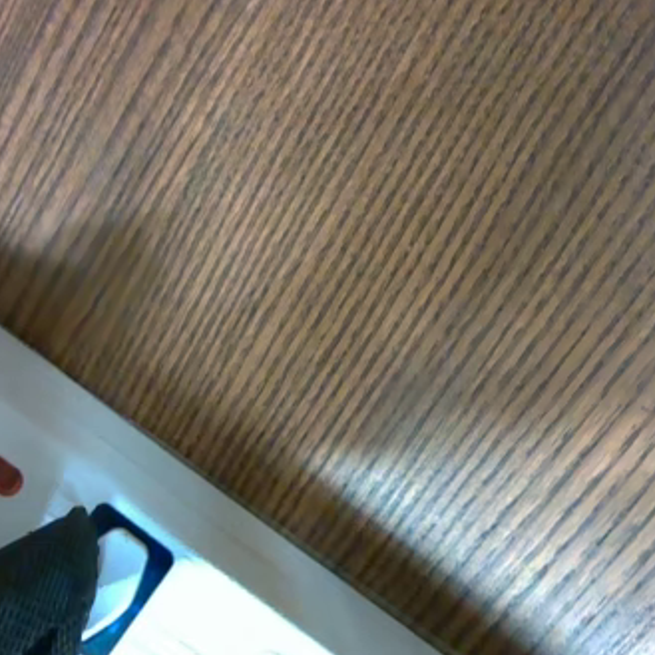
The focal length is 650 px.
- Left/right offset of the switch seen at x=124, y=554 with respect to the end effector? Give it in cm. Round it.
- 4 centimeters to the left
